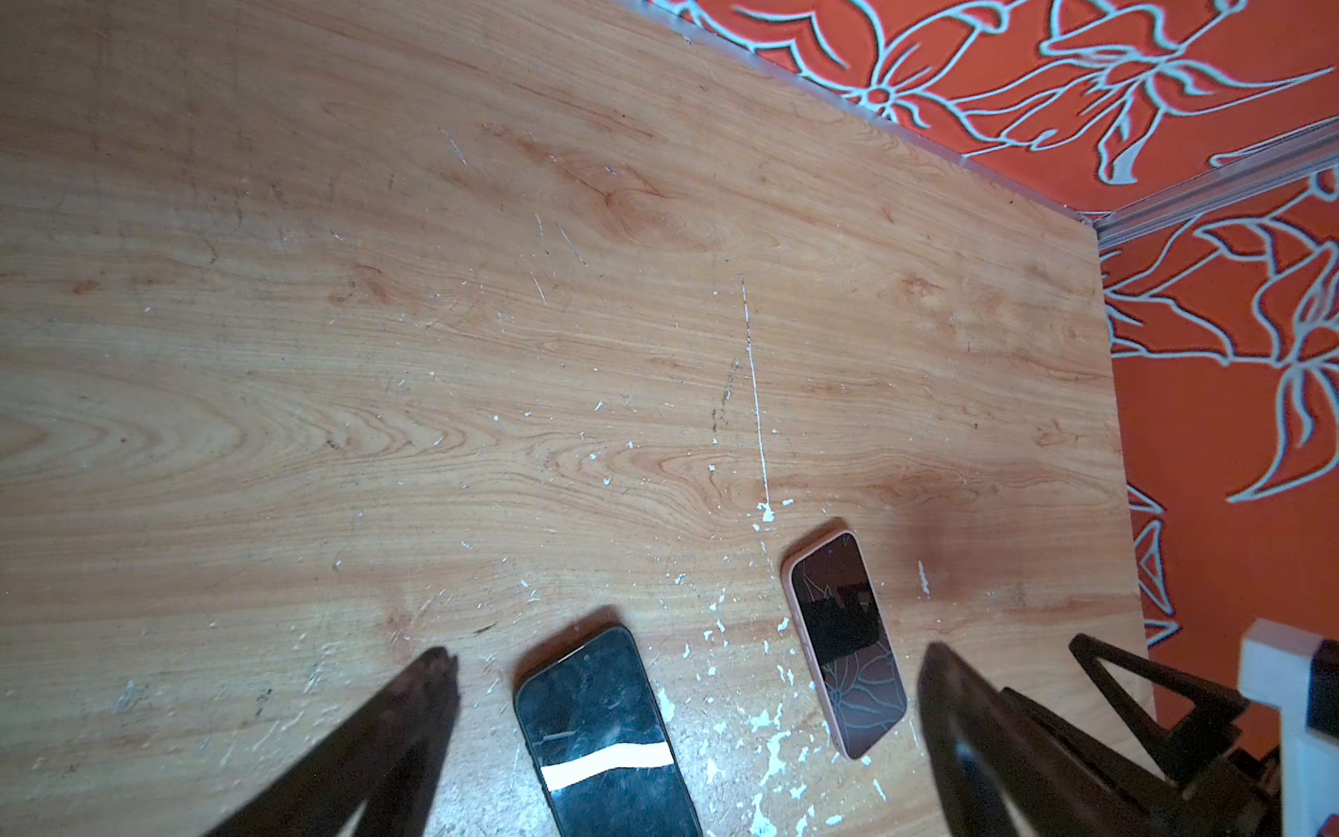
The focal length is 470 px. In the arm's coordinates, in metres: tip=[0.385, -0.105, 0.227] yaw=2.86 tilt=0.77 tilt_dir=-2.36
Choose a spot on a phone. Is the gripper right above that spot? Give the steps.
Phone: at (588, 713)
Where the gripper would land: (524, 558)
Gap right in the image ≈ 0.038 m
Gap up in the image ≈ -0.083 m
Image right, in the arm's axes = (cos(yaw), sin(yaw)) = (cos(2.86), sin(2.86)) = (-0.961, 0.278)
Image up, in the arm's axes = (-sin(yaw), cos(yaw)) = (-0.278, -0.961)
Move = gap right × image right + gap up × image up = 0.038 × (-0.961, 0.278) + (-0.083) × (-0.278, -0.961) = (-0.013, 0.090) m
Goal = tip + move = (0.385, -0.105) + (-0.013, 0.090) = (0.372, -0.015) m
Distance to move = √((-0.013)² + 0.090²) = 0.091 m
Lined up (within 0.02 m)? 0.091 ≥ 0.02, so no
